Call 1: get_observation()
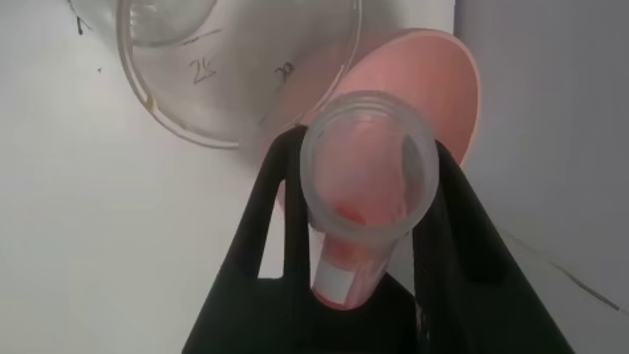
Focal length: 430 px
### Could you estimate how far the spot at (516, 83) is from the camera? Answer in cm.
32.2

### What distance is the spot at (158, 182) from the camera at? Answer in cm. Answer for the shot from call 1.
25.4

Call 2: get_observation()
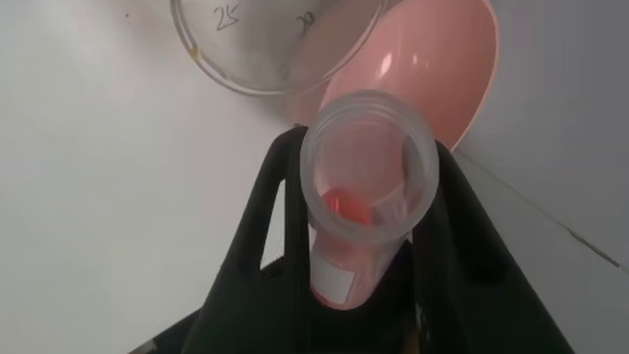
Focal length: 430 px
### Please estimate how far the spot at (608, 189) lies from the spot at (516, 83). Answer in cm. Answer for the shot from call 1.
10.0

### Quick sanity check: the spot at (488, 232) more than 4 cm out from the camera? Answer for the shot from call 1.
yes

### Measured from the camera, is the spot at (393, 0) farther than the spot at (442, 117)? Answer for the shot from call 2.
no

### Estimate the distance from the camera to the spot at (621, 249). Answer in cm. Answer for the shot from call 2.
35.8

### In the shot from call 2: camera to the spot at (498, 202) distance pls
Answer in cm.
47.2

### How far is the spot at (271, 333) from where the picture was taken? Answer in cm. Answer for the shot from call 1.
7.2

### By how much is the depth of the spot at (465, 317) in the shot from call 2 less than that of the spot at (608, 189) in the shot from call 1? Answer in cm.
23.2

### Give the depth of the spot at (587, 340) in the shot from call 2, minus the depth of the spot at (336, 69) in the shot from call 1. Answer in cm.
24.4

